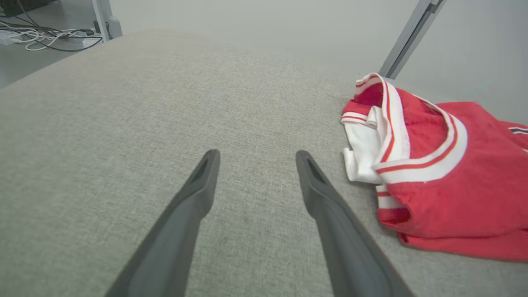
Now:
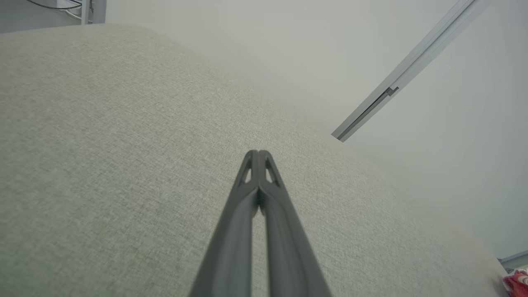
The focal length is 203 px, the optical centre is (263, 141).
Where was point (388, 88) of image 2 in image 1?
[430, 5]
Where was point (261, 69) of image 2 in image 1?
[279, 34]
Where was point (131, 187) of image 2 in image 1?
[182, 157]
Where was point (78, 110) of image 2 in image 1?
[119, 106]
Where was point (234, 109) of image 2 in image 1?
[261, 71]
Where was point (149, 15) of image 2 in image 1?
[160, 22]
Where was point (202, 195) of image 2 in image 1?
[252, 152]
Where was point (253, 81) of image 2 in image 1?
[274, 51]
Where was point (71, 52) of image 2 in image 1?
[100, 63]
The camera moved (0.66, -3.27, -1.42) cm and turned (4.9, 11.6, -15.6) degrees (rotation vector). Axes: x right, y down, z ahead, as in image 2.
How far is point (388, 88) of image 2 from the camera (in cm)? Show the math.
In image 1: (430, 5)
Lens distortion: too large to triangulate
Depth by eye ≈ 65.6 cm
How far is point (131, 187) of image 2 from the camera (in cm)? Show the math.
In image 1: (182, 157)
Lens distortion: small
Corrected for the turn = (182, 157) rotated by (-4.9, -11.6, 15.6) degrees = (125, 146)
Parallax in y = 146 - 187 = -41 px
Pixels from centre = 146 - 141 = 5 px
Depth = (focal length · move down - pixels from centre · move ahead) / parallax = (203 · (-3.27) - 5 · (-1.42)) / (-41) = (-663.81 - (-7.1)) / (-41) = -656.71 / (-41) = 16.0 cm
